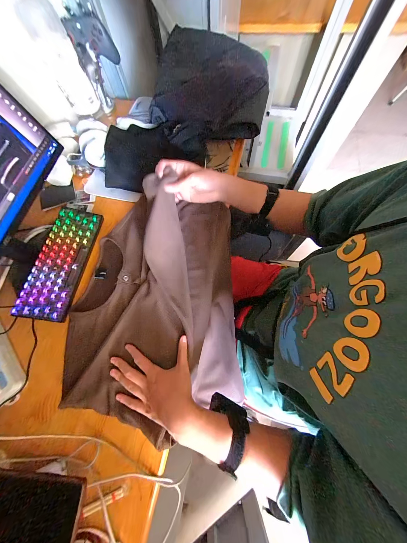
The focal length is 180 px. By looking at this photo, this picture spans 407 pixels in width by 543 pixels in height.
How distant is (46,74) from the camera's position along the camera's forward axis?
0.471 m

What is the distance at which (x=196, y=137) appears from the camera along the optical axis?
0.537 metres

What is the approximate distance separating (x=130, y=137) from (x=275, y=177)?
740 millimetres

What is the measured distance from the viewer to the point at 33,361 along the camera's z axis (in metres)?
0.374

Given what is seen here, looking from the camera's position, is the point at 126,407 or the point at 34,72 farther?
the point at 34,72

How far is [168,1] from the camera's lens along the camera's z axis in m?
0.532

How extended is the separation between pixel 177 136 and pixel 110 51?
1.118 ft

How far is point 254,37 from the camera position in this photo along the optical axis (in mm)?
931

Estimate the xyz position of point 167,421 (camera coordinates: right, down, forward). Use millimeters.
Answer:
(-57, 239, 286)

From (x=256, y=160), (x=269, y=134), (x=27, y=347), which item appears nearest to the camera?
(x=27, y=347)

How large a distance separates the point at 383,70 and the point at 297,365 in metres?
1.528

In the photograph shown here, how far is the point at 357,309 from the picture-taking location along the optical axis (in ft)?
0.682

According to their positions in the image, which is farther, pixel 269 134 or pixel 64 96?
pixel 269 134

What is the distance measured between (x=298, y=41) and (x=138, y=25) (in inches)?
33.17

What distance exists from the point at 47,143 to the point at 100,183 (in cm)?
14.4

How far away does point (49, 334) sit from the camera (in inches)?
15.71

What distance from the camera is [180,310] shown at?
0.405 m

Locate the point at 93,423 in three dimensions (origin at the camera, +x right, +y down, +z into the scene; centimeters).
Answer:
(-21.2, 29.2, 34.5)

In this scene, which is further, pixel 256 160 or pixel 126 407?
pixel 256 160

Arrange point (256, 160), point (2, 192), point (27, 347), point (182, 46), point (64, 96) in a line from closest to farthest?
1. point (2, 192)
2. point (27, 347)
3. point (64, 96)
4. point (182, 46)
5. point (256, 160)

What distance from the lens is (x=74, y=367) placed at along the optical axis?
1.197ft

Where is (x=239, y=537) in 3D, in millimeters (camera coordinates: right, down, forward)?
(145, 1058, 714)

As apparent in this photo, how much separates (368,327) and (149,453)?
0.424 m
